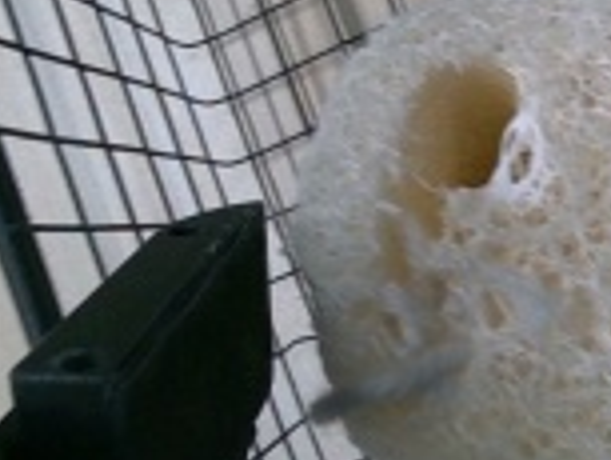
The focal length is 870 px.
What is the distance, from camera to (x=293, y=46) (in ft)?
0.604

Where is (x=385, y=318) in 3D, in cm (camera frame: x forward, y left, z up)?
(9.1, -0.9, -0.9)

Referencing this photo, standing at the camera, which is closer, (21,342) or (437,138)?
(437,138)

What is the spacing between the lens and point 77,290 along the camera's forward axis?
0.197 metres

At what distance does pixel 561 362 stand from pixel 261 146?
0.109 m

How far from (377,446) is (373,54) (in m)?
0.042

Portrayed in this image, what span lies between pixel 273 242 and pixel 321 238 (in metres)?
0.093

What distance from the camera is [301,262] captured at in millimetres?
94

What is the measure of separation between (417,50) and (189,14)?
0.105 meters

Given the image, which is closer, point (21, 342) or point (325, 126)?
point (325, 126)

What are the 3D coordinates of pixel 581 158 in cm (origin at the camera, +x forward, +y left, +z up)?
(9.1, -3.0, 0.8)

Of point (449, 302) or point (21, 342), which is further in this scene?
point (21, 342)

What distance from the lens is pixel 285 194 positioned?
185mm

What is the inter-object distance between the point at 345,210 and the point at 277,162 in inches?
3.71

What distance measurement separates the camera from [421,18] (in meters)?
0.097

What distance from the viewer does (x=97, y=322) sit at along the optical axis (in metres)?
0.076

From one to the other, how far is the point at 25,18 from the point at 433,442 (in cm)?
14.8

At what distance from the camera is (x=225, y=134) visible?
0.617 feet

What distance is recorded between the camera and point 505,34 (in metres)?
0.094

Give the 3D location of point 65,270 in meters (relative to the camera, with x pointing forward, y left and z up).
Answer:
(0.199, 0.049, -0.008)

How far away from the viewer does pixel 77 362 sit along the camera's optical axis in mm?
72
